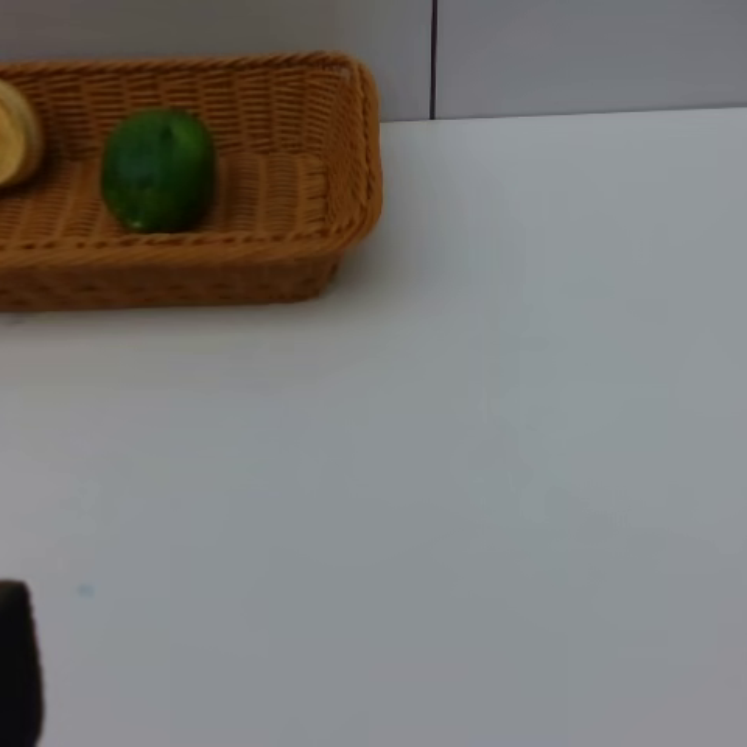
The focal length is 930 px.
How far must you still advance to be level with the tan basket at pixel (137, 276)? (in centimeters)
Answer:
39.5 cm
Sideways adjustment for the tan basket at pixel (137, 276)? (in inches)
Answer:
Left 5.0 in
